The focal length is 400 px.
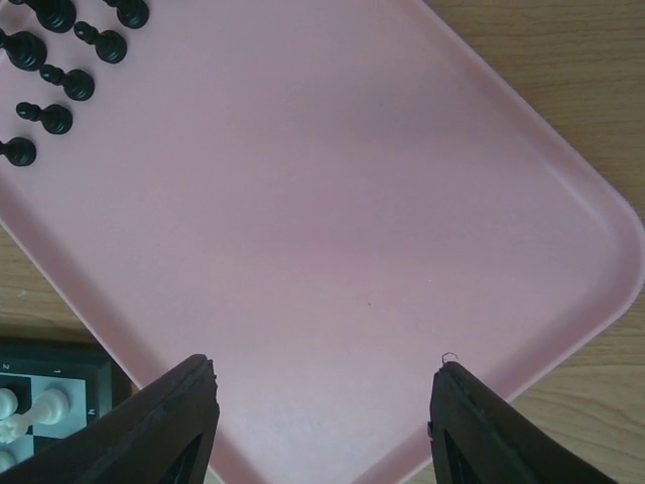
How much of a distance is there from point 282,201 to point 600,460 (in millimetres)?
187

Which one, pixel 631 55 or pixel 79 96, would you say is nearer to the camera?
pixel 631 55

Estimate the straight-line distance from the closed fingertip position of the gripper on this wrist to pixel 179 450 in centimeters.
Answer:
3.5

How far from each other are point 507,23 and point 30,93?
0.243m

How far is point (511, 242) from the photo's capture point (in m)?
0.174

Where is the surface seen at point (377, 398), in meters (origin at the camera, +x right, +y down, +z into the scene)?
(0.026, 0.076, 0.190)

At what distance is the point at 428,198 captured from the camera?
0.590ft

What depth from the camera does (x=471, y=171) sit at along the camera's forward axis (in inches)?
6.92

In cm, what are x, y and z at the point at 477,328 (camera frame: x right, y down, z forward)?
(7.0, 4.0, 17.9)

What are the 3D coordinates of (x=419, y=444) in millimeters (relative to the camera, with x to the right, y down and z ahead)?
(45, 95, 184)

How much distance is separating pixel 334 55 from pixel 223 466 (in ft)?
0.681

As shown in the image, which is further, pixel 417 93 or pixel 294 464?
pixel 294 464

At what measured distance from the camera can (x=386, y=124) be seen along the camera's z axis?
7.13 inches

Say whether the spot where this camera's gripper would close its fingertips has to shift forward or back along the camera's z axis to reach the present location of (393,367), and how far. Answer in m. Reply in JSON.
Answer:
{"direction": "forward", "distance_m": 0.092}

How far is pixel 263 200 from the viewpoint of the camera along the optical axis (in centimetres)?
19.4

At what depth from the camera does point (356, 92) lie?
0.598ft

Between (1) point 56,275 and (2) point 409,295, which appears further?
(1) point 56,275

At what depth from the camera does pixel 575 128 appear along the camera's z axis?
0.555 ft

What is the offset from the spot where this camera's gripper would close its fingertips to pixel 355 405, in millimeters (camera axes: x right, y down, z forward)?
(15, 46, 97)

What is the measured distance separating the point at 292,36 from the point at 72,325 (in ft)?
0.639

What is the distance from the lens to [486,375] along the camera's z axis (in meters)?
0.180

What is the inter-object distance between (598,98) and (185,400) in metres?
0.194

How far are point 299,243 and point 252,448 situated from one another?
0.109 meters

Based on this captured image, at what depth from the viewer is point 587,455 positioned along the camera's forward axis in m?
0.176

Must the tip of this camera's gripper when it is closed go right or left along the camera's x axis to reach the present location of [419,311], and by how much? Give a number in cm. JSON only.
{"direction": "right", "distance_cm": 4.4}
